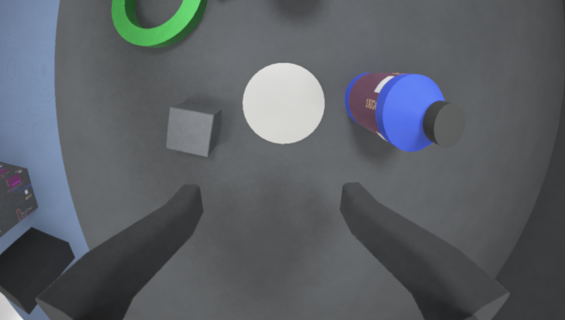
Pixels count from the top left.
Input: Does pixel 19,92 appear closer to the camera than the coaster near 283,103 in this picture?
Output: No.
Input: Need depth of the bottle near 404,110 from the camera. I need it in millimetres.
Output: Maybe 153 millimetres.
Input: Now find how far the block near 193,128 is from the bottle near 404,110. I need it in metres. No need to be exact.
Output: roughly 0.19 metres
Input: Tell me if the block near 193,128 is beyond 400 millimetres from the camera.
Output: No.
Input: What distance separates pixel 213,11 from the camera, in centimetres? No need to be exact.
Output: 22 centimetres or so.
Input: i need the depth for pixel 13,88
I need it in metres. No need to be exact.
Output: Estimated at 0.70 metres.
